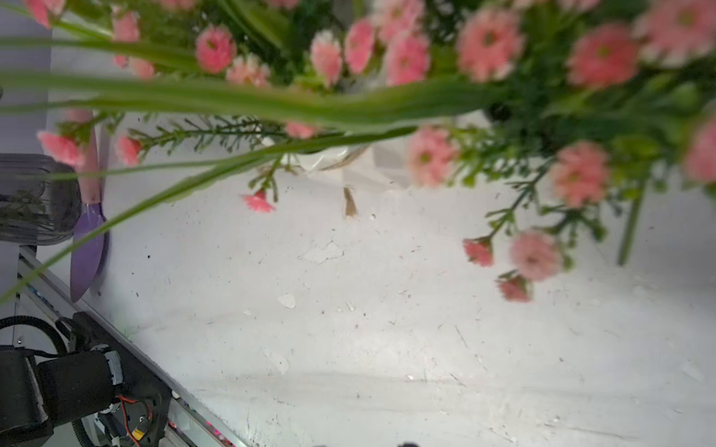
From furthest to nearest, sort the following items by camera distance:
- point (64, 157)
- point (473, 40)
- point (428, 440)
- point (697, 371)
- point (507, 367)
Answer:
point (428, 440)
point (507, 367)
point (697, 371)
point (64, 157)
point (473, 40)

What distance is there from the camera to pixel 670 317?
0.16 m

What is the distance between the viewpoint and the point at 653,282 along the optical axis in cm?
16.4

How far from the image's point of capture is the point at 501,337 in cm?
19.6

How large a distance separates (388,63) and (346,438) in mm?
241

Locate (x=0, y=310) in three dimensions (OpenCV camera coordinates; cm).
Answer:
(-56.7, 13.1, 57.7)

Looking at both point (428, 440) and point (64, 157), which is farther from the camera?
point (428, 440)

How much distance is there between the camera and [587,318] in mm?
176

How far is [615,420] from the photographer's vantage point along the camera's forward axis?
0.550 feet

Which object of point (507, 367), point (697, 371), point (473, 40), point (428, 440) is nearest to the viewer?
point (473, 40)

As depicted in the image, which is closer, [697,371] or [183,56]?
[183,56]

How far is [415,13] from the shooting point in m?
0.07

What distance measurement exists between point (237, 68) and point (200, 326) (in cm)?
29.5

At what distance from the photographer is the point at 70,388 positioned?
347mm

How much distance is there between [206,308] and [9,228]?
0.29 metres

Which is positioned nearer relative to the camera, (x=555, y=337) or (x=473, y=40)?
(x=473, y=40)

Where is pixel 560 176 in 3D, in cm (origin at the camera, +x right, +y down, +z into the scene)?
(3.6, -0.7, 6.7)

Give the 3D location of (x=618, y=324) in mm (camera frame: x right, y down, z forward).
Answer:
(123, 45, 170)

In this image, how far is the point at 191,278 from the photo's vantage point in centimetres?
34.1

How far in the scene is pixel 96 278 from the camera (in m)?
0.44

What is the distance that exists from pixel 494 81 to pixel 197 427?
0.38 metres

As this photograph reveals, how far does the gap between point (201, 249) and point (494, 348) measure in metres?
0.26
